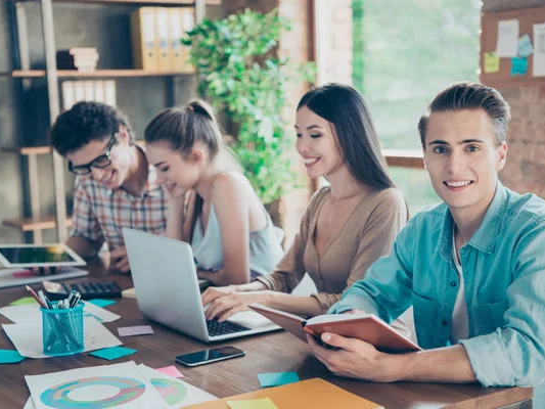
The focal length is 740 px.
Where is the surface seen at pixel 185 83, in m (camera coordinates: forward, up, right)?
(5.00, 0.82, -0.59)

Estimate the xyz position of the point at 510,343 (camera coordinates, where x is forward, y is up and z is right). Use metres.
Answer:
(1.37, -0.26, 0.45)

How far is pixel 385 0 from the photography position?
14.9 ft

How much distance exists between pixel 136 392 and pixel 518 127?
2440 millimetres

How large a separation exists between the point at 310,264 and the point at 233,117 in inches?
95.1

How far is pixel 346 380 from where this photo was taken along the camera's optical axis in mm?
1440

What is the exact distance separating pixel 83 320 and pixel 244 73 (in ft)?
9.19

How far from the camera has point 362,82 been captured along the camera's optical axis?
15.8ft

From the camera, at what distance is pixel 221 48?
14.2 feet

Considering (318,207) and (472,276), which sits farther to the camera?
(318,207)

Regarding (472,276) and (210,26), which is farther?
(210,26)

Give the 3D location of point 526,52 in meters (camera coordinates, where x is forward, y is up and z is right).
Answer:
(3.21, 0.67, 1.11)

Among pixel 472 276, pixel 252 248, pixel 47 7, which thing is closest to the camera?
pixel 472 276

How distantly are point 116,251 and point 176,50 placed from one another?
224 cm

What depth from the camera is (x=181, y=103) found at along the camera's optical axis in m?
4.99

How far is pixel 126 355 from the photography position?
167 cm

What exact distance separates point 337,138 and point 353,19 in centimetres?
287

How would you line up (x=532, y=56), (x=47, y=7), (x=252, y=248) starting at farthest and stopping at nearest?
(x=47, y=7) > (x=532, y=56) > (x=252, y=248)

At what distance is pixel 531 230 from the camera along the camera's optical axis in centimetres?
147

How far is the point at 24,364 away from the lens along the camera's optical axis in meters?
1.64

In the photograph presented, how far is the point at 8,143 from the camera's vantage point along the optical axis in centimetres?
444

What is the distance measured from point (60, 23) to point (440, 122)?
3494 mm
